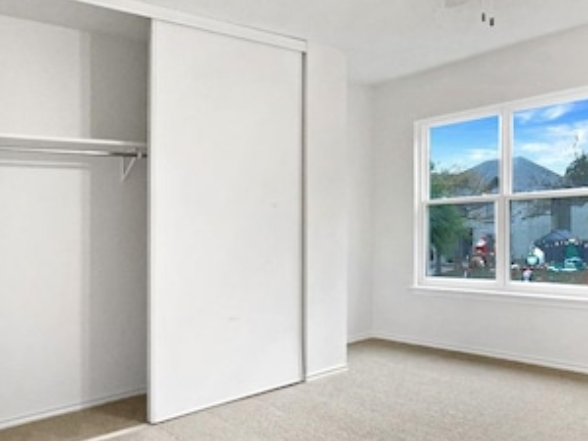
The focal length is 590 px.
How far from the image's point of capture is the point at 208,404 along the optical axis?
3.86 m

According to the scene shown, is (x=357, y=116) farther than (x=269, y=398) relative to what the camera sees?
Yes

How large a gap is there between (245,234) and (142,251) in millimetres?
780

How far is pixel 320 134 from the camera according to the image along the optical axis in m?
4.52

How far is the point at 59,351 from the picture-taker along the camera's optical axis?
4.07m

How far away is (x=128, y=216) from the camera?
433 cm

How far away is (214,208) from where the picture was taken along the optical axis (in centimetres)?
397

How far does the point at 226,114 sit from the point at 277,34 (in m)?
0.73

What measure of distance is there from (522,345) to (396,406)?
1.50 metres

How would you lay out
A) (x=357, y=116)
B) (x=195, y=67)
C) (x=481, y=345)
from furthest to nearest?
(x=357, y=116)
(x=481, y=345)
(x=195, y=67)

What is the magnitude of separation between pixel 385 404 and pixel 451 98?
2837mm

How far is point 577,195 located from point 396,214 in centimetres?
188

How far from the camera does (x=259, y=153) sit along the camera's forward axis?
420cm

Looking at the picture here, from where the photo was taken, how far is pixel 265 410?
3707 mm

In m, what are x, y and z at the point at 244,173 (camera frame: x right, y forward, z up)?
(-0.30, 4.11, 0.30)

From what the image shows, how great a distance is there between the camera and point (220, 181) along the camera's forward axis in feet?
13.1

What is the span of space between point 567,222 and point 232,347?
2668 millimetres

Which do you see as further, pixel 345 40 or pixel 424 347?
pixel 424 347

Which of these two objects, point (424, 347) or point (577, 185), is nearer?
point (577, 185)

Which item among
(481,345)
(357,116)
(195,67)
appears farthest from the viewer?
(357,116)

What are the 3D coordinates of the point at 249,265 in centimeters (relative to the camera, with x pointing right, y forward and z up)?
(-27, 413, -32)

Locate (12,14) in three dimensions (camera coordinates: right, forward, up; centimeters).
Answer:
(-155, 393, 116)

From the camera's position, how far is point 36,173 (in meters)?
4.03
